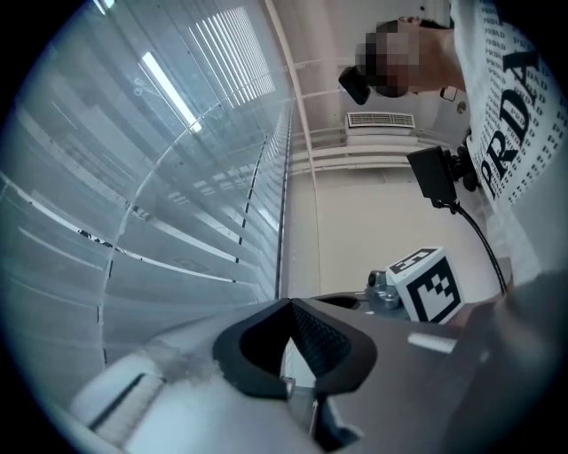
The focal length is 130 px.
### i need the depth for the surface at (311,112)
155 centimetres

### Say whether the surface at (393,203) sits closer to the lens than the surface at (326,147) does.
yes

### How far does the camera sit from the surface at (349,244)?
152 centimetres

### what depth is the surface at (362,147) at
142 centimetres

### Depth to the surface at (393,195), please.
162 centimetres

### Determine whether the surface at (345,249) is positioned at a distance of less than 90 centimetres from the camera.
no

